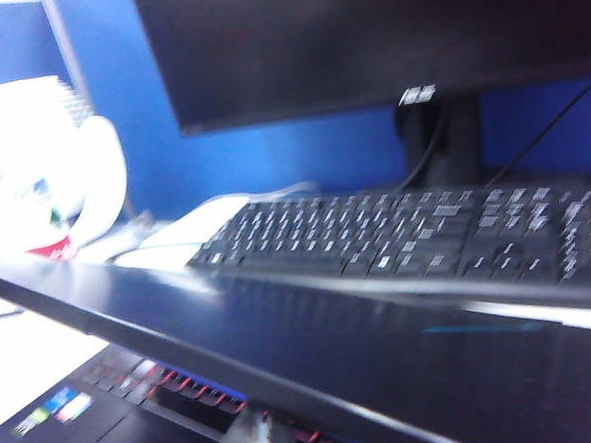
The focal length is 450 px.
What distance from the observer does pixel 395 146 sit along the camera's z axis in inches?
22.83

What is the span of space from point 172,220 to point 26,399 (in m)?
0.52

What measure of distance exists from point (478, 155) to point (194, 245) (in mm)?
333

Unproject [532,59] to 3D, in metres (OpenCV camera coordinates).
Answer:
(0.185, -0.127, 0.353)

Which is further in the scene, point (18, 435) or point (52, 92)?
point (52, 92)

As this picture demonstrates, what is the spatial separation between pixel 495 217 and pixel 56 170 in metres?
0.54

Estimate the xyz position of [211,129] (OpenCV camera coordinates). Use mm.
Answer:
(-101, -111, 548)

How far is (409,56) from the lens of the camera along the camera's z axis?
39.7cm

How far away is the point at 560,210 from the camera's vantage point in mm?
374

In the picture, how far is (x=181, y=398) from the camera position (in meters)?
0.29

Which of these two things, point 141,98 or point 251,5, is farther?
point 141,98

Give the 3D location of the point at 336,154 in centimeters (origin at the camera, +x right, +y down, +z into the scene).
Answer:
(5.7, -9.3, 62.7)

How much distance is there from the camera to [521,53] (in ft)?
1.16

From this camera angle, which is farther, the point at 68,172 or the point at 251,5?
the point at 68,172

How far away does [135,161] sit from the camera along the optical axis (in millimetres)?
829

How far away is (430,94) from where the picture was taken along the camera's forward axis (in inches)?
15.86

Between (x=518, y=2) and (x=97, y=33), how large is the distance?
646 millimetres

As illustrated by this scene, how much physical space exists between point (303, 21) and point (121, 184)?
38.4 cm

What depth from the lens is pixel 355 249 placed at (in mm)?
409

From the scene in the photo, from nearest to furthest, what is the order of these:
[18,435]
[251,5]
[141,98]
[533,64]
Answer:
1. [18,435]
2. [533,64]
3. [251,5]
4. [141,98]

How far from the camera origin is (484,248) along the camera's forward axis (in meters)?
0.36

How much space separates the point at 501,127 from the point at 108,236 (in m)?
0.58

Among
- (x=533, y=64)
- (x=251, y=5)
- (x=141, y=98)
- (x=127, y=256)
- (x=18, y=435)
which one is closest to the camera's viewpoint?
(x=18, y=435)
